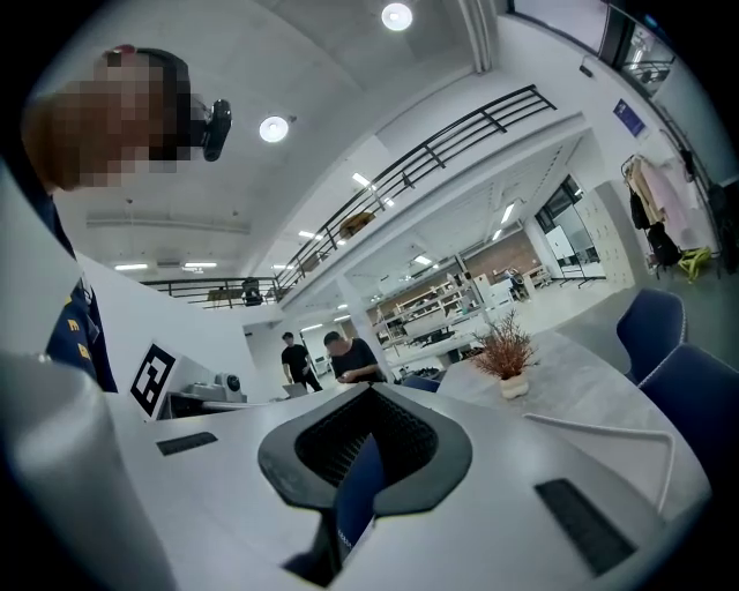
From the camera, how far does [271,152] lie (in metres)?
3.071

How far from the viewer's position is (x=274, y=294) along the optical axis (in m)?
4.998

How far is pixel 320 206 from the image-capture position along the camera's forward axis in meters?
5.516

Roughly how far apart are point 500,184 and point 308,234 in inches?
255.02

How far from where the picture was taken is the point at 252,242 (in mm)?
5312

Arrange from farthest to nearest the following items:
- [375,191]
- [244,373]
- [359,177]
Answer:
[359,177], [375,191], [244,373]

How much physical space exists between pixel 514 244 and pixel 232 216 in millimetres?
9320

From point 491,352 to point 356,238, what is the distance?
296.5 centimetres

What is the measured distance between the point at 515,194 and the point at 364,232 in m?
3.756

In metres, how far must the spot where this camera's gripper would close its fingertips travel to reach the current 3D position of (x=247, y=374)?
3.451

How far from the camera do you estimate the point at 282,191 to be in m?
4.009

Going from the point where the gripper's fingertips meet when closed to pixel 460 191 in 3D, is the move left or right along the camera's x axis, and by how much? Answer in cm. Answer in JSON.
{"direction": "right", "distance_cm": 131.1}

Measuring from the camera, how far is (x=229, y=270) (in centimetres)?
607.8

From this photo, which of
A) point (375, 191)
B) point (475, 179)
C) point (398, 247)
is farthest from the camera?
point (398, 247)

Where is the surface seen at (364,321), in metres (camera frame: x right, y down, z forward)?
(-0.120, 0.418, 3.308)

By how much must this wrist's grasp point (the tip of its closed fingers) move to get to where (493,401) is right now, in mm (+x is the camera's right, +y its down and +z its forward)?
(440, 305, 385)

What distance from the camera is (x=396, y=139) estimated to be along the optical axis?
110.43 inches

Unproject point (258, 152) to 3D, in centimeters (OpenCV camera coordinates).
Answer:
(-259.9, -339.5, 291.5)

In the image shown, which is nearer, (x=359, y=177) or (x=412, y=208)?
(x=412, y=208)

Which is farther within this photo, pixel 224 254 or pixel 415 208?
pixel 224 254

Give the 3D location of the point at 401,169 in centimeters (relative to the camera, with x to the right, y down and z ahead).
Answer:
(59.4, -253.8, 291.2)

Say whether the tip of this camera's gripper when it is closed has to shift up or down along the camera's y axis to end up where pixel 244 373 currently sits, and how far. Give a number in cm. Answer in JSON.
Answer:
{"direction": "down", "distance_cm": 121.6}

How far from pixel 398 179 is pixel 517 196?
3084mm

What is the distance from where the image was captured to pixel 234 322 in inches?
107.16

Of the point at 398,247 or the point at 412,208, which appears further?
the point at 398,247

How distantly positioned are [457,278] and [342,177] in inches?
182.01

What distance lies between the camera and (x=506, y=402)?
44.7cm
